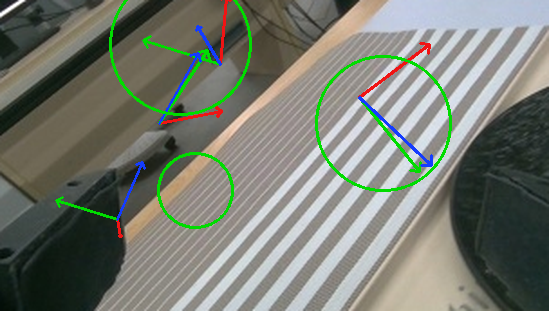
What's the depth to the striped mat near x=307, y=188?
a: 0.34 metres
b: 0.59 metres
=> a
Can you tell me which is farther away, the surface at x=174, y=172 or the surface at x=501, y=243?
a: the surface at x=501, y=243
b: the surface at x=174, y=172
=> b
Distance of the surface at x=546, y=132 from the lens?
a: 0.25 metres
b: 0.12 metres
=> a
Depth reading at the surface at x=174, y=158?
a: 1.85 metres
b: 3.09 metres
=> a
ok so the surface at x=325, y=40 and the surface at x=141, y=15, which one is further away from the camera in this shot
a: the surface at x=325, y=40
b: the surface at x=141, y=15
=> b
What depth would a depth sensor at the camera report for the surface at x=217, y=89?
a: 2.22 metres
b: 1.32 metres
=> a
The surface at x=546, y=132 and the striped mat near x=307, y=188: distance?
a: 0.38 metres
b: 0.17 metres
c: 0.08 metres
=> b
